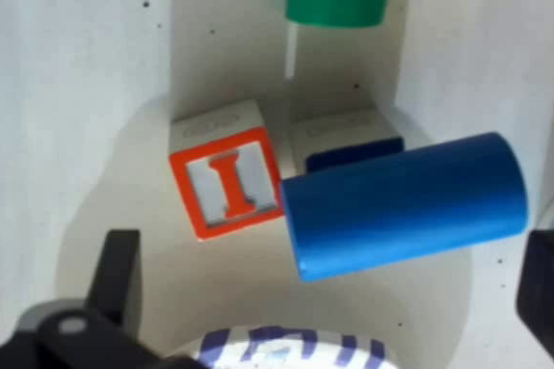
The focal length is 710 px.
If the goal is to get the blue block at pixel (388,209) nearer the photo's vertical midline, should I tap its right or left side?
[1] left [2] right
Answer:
2
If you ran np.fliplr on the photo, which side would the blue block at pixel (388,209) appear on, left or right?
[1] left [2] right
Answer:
1
